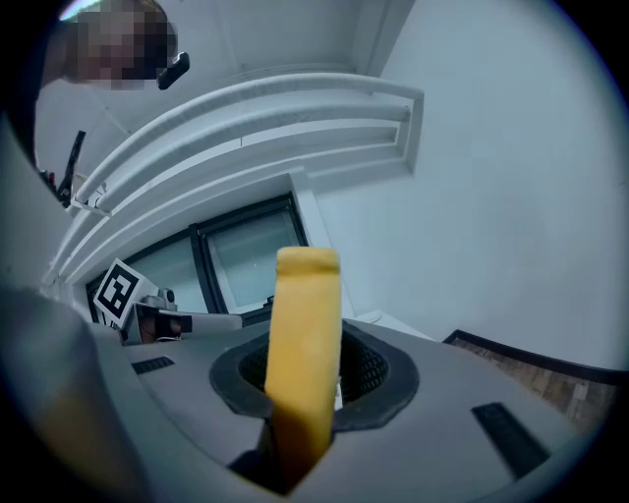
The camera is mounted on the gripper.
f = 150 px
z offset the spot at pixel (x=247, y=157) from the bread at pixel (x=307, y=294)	0.84 m.
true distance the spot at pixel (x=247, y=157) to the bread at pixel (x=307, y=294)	1.19 m.
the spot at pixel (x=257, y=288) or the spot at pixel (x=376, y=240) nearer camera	The spot at pixel (x=376, y=240).
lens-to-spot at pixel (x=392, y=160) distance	1.04 m.
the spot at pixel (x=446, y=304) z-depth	0.85 m.
